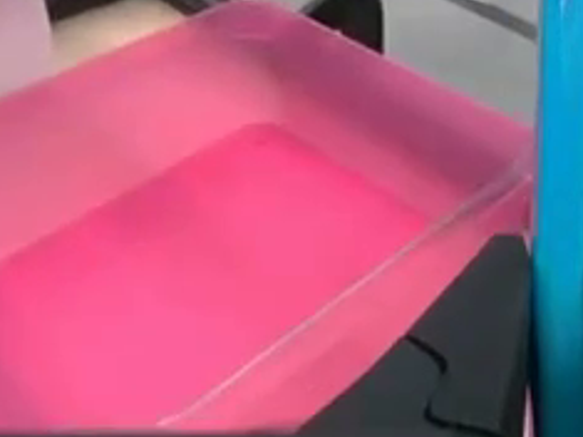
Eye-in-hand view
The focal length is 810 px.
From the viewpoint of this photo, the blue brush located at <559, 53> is 9.5 cm away.
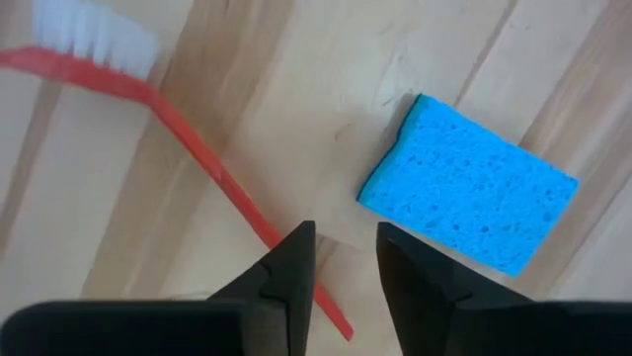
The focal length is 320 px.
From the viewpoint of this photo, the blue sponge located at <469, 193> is 16.7 cm away.
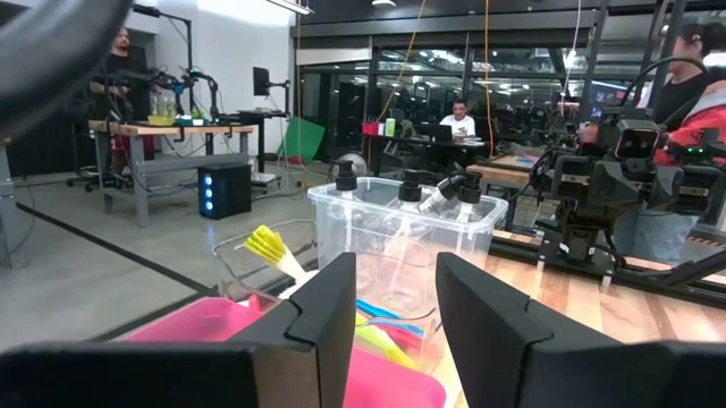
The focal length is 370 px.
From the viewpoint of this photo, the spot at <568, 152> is 61.6 cm away.
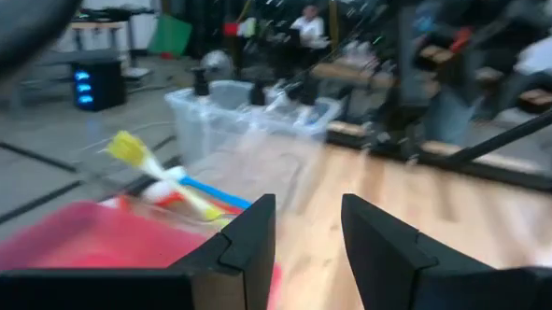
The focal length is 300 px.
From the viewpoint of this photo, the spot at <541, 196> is 58.8 cm away.
